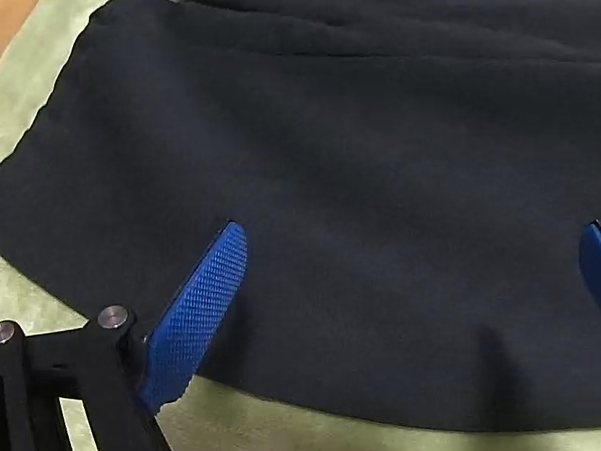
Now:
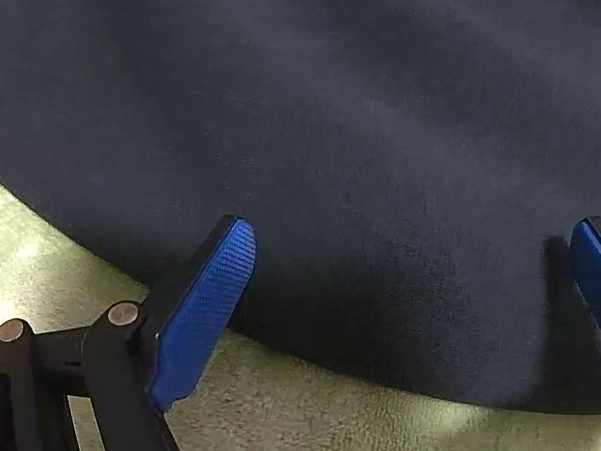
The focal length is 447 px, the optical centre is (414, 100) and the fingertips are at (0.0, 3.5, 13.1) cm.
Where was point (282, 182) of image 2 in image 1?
[271, 286]
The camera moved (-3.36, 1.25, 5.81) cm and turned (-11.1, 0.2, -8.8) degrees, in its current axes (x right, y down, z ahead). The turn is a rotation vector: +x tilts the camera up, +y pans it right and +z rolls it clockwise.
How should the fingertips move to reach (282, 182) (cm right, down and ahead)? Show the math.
Match in image 1: (271, 286)
Lens distortion: too large to triangulate
Estimated depth ≈ 12.1 cm
Right of the camera ≈ -3.7 cm
Down from the camera ≈ 2.3 cm
Offset = (right, down, depth) - fingertips = (-3.7, 2.3, 12.1) - (0.0, 3.5, 13.1) = (-3.7, -1.2, -1.0) cm
Would the fingertips close on that exact spot? maybe
